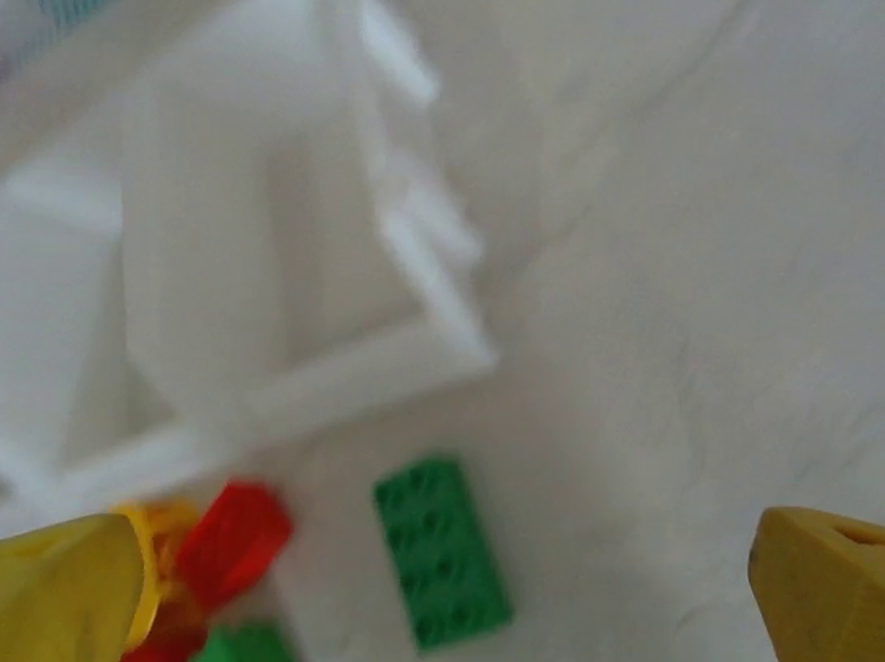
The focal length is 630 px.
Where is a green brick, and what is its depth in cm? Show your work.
Position in the image: (453, 594)
Edges: (410, 465), (467, 637)
Size in the image = sqrt((467 - 410)^2 + (637 - 465)^2) = 181 px
Physical size: about 6.2 cm
Distance = focal length * physical size / size in the image = 630 * 6.2 / 181 = 21.6 cm
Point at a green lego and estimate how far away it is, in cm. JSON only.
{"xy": [247, 658], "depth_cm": 24.9}
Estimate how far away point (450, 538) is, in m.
0.23
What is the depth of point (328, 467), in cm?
28.2
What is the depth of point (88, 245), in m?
0.37
